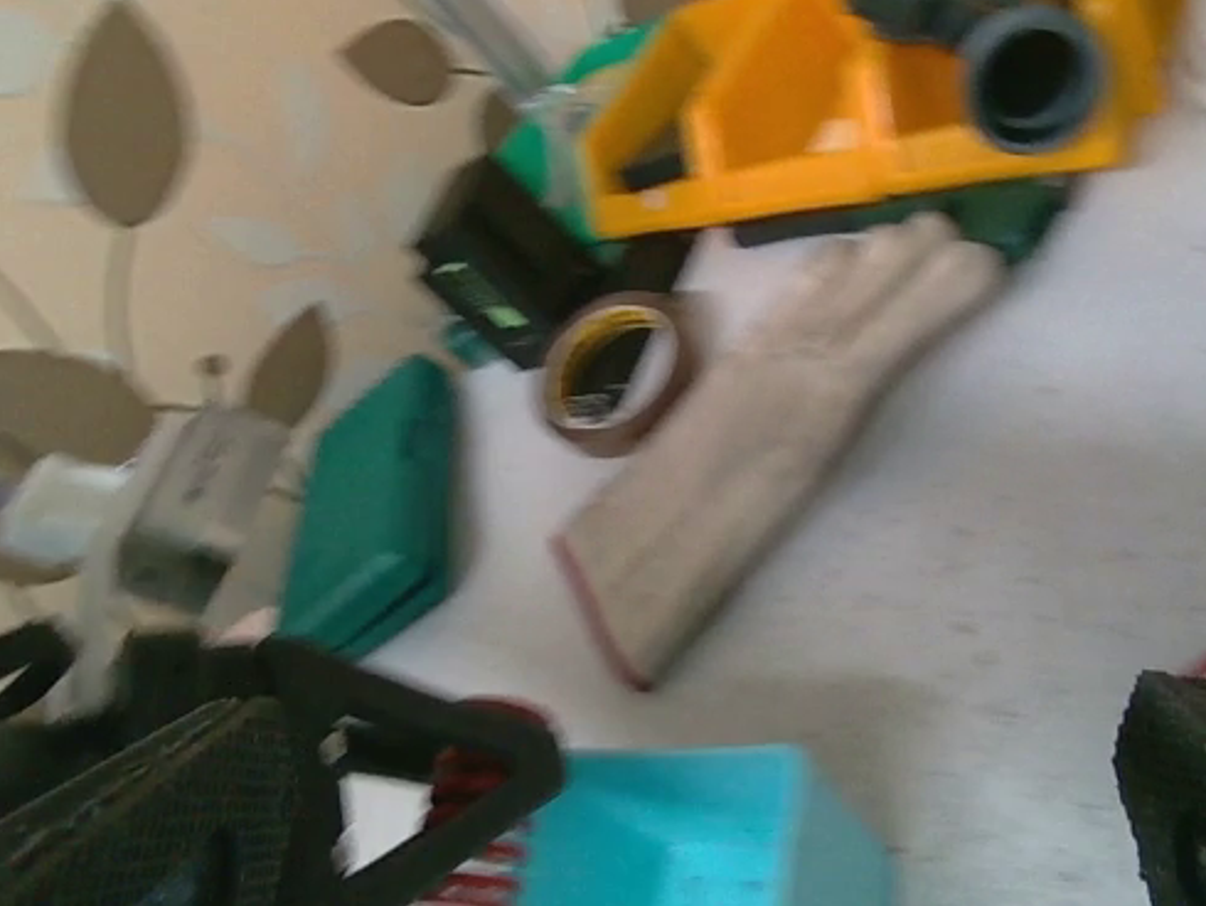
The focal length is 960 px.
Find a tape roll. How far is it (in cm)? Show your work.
Position in the image: (599, 427)
Edge pixels: (559, 432), (676, 303)
Span in pixels = √((676 - 559)² + (432 - 303)²) = 174 px
Physical span ≈ 9.8 cm
Depth = focal length × physical span / span in pixels = 960 × 9.8 / 174 = 54.1 cm
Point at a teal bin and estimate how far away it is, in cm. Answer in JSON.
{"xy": [692, 875], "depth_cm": 34.2}
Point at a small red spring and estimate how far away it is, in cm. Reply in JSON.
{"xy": [478, 894], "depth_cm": 23.8}
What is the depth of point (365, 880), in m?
0.191
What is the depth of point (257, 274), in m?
0.701
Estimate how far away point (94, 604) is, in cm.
21.3
